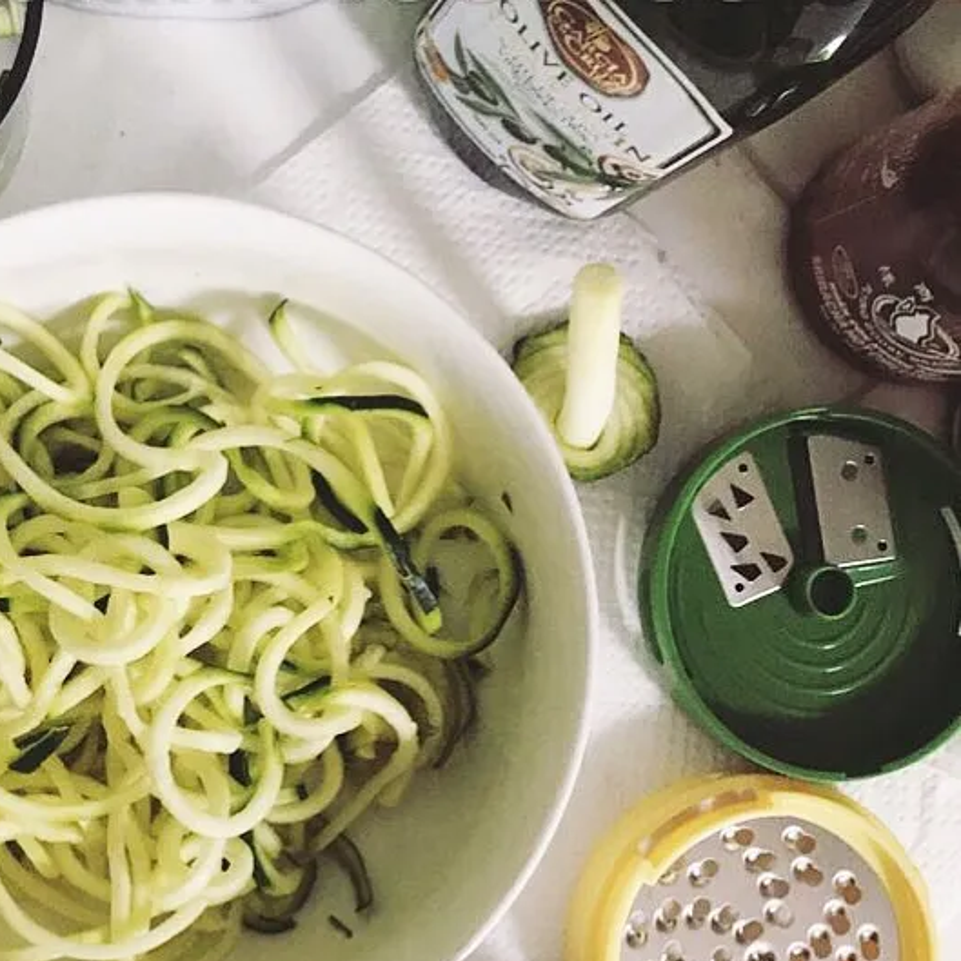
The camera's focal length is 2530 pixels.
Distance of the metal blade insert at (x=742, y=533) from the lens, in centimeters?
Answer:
Looks like 61.1 cm.
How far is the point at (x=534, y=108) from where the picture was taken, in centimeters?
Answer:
It's roughly 57.1 cm from the lens.
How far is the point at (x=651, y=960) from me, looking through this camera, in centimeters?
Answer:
It's roughly 60.7 cm from the lens.
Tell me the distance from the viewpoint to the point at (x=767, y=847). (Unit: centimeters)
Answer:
Its depth is about 61.0 cm.
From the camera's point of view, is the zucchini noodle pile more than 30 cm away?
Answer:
yes
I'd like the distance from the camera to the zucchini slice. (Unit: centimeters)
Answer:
I'd say 60.4 cm.
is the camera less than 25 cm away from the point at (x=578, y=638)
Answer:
no
